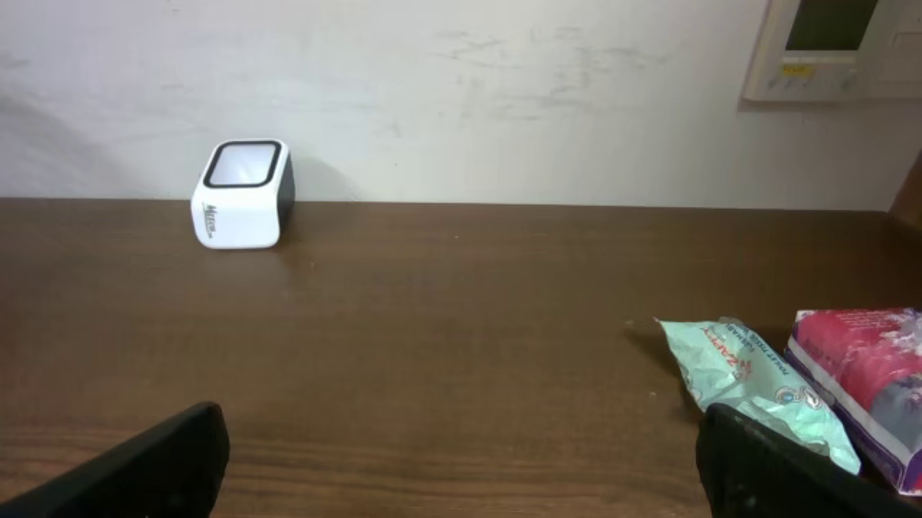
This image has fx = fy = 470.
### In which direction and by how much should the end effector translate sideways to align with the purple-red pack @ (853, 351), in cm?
right: 25.2cm

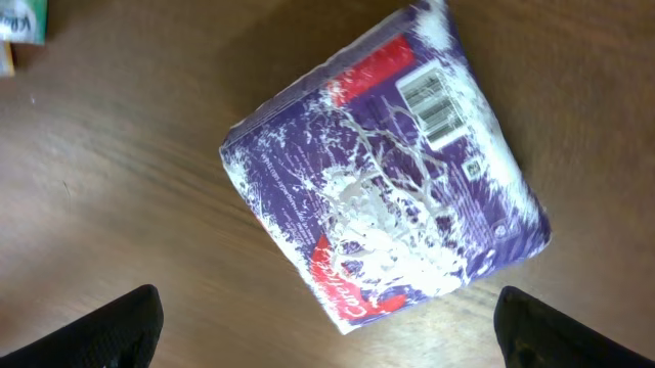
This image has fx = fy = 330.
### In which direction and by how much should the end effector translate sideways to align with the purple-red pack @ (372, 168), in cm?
right: 2.0cm

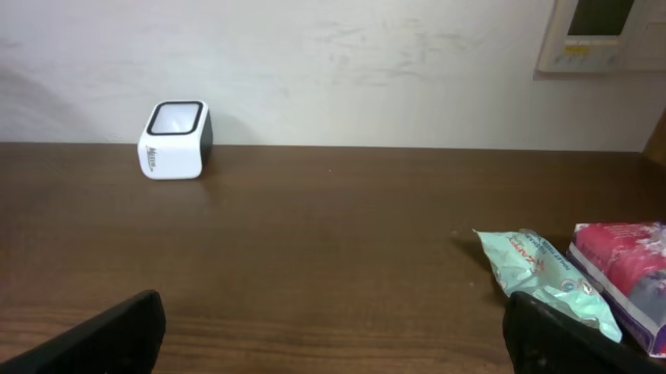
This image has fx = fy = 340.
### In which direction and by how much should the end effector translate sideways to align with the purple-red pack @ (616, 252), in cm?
right: 25.2cm

